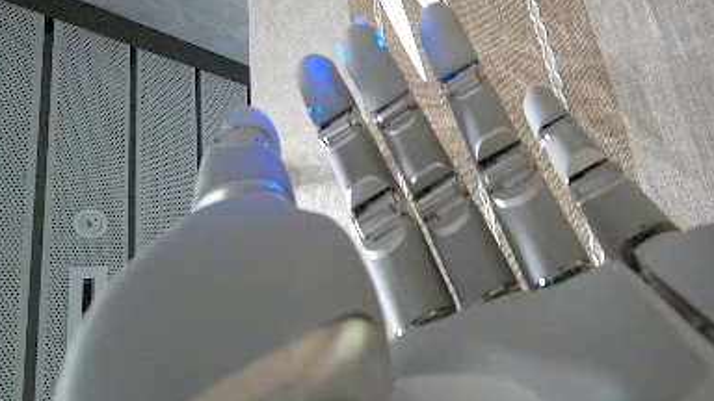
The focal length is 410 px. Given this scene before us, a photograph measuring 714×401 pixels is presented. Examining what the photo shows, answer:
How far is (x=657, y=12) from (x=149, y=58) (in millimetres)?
1474

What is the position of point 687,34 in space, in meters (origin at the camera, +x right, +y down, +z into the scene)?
(0.323, -0.151, 0.347)

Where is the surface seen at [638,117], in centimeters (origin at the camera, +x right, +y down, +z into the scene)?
(28.2, -7.7, 36.7)

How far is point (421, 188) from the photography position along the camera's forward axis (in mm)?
122

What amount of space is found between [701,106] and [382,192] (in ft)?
1.263

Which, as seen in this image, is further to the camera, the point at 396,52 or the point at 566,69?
the point at 396,52

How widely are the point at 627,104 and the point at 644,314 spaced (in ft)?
1.344

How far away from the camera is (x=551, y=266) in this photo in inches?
3.91

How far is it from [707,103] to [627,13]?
12.0cm

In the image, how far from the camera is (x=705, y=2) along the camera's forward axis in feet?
1.110

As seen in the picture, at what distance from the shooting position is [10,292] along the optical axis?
1138 millimetres

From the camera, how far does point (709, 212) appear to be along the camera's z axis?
0.320 meters

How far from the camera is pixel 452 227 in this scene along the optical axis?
0.116m

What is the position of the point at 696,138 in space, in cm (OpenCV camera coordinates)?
(31.8, -5.4, 33.3)

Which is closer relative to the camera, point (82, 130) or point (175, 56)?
point (82, 130)

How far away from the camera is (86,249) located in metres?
1.256

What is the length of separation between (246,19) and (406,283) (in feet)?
4.911

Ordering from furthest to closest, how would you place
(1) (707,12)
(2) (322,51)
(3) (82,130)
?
(3) (82,130)
(2) (322,51)
(1) (707,12)

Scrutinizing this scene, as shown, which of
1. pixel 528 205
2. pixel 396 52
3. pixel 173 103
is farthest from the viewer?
pixel 173 103

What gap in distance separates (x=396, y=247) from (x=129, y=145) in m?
1.428

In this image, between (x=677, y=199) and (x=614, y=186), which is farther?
(x=677, y=199)

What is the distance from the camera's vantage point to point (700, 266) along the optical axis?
5.8cm

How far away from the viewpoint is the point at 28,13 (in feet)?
4.181
